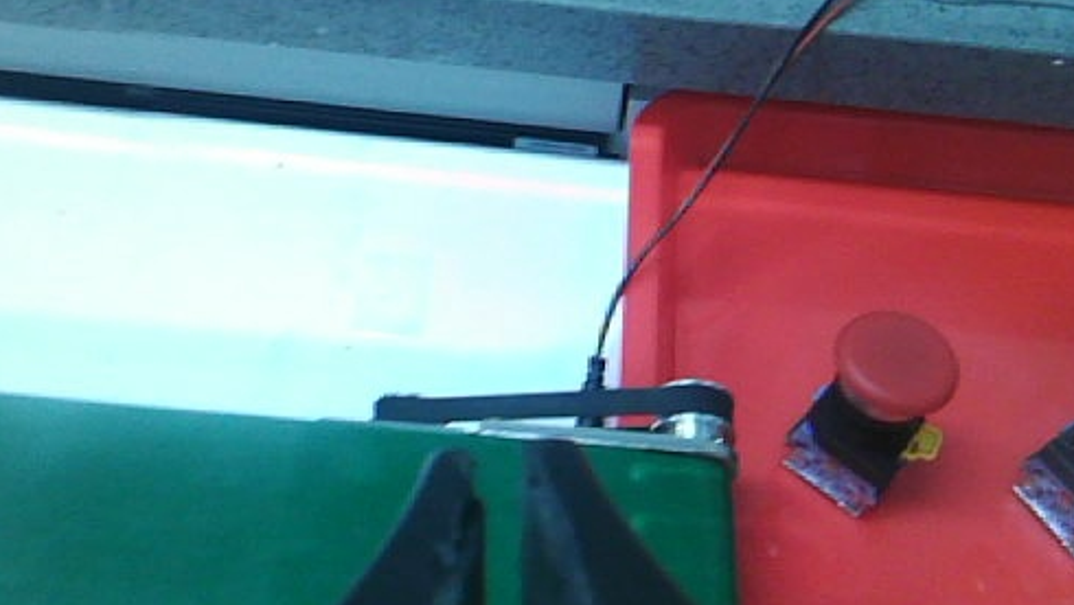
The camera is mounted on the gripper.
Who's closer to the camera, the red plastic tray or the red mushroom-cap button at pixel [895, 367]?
The red mushroom-cap button

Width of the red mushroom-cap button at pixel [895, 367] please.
37 mm

